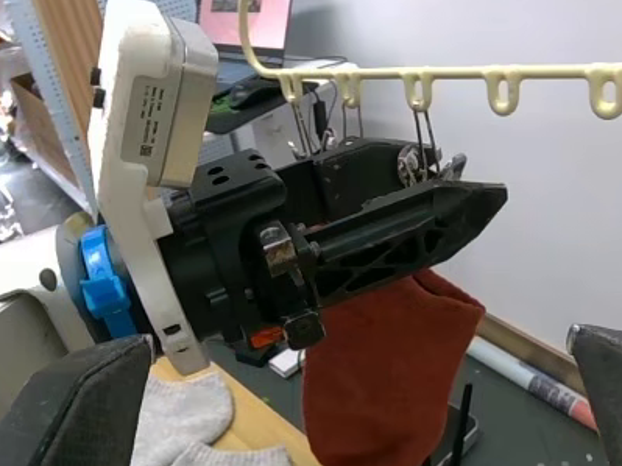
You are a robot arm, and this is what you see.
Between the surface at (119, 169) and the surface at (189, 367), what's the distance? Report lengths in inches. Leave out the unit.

2.6

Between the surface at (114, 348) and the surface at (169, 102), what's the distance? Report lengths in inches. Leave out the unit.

3.3

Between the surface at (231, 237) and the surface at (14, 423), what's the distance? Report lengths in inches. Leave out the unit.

4.7

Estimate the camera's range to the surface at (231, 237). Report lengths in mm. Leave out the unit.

188

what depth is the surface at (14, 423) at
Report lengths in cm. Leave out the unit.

7.0

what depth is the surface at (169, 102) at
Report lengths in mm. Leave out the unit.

160

